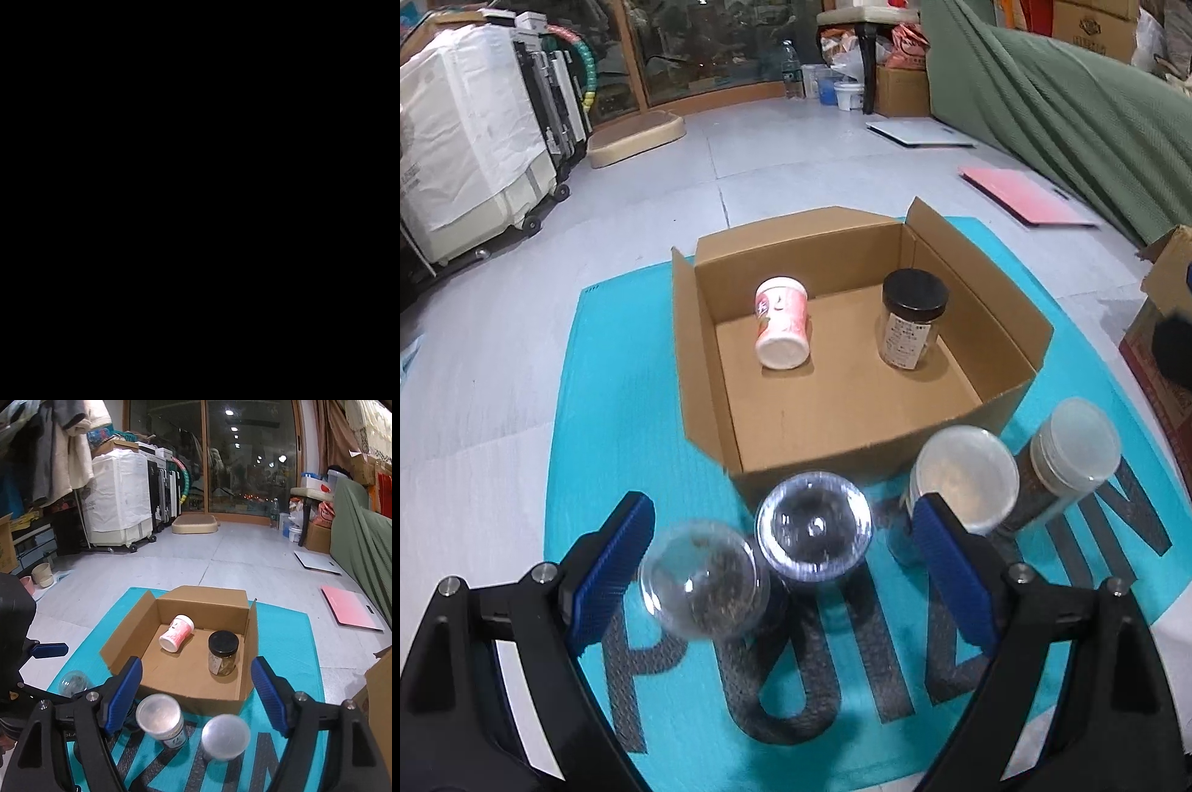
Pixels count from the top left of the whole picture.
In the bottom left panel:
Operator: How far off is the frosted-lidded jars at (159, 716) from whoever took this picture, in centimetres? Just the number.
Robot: 19.0
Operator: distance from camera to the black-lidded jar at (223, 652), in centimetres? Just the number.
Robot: 31.3
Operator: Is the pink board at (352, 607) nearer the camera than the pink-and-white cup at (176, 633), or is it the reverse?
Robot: pink-and-white cup
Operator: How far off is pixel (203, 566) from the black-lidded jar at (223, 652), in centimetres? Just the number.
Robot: 59.4
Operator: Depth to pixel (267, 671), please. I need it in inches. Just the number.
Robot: 3.7
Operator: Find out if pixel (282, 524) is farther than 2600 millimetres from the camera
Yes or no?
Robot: no
